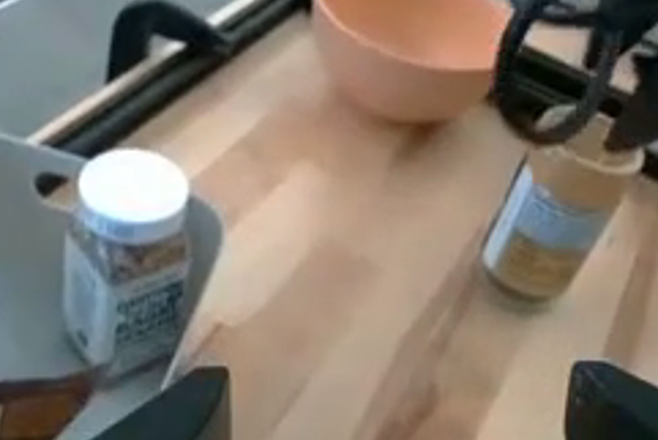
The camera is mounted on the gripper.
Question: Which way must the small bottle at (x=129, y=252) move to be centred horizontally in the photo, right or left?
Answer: Right

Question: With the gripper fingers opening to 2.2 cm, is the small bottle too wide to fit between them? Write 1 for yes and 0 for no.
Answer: 1

